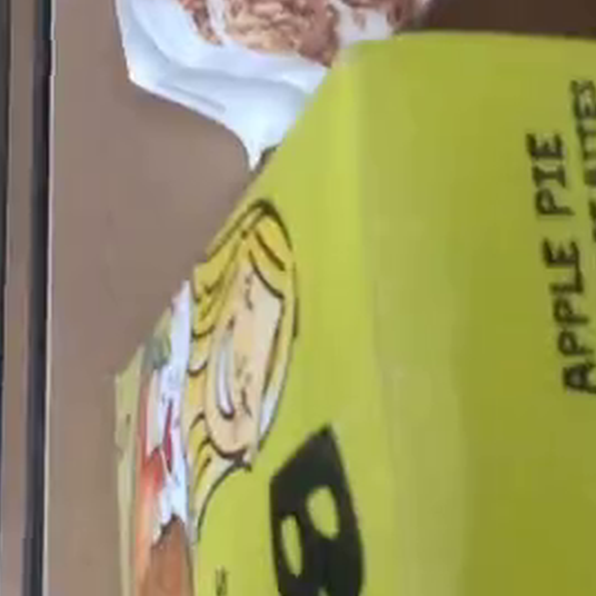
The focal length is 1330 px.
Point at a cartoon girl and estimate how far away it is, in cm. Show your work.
Pixel: (243, 283)
Edges: (231, 470), (251, 206)
Apparent size = √((251 − 231)² + (470 − 206)²) = 265 px
Actual size ≈ 3.5 cm
Distance from the camera = focal length × actual size ÷ apparent size = 1330 × 3.5 ÷ 265 = 17.6 cm
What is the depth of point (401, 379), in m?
0.133
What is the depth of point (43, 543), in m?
0.281
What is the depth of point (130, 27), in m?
0.297
